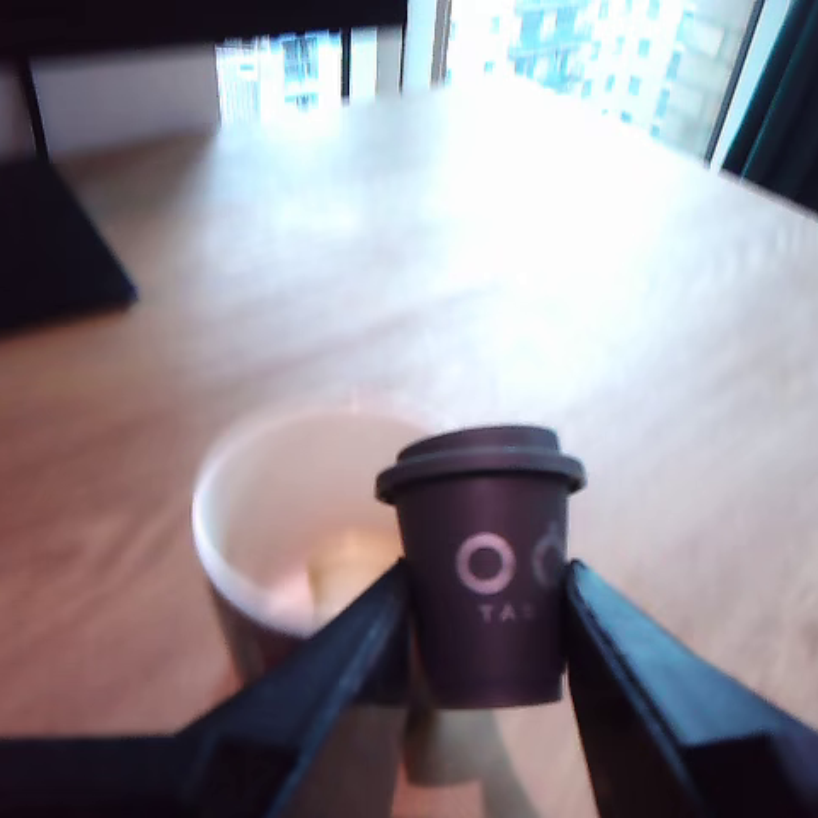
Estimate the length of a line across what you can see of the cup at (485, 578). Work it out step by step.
Physical span ≈ 4.1 cm
Opposite edges: (477, 427), (492, 706)
Span in pixels = √((492 - 477)² + (706 - 427)²) = 279 px
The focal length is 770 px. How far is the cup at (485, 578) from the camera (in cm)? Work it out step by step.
Depth = focal length × physical span / span in pixels = 770 × 4.1 / 279 = 11.3 cm
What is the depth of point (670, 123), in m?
2.363
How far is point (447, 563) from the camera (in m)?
0.116
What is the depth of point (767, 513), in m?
0.340
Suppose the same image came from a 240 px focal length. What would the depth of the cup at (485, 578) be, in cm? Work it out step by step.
Depth = focal length × physical span / span in pixels = 240 × 4.1 / 279 = 3.5 cm
